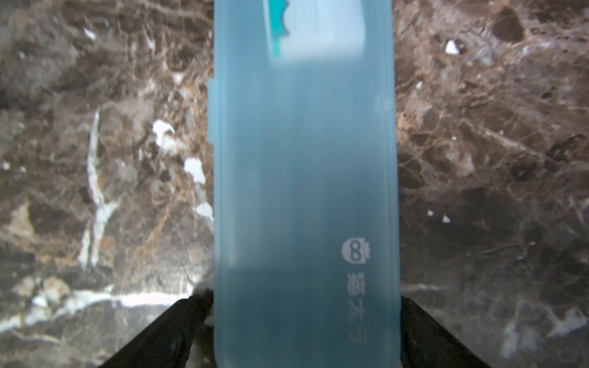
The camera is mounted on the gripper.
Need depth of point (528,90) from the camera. Close to 3.8 in.
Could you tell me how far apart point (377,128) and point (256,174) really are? They're about 2.4 in apart.
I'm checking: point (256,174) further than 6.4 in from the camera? No.
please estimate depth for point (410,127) 3.9 in, roughly.
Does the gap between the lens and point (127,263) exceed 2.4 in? Yes.
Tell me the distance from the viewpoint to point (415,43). Roughly 3.9 in from the viewpoint.
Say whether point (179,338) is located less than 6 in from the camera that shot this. Yes.
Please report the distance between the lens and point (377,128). Its depth is about 3.9 in.
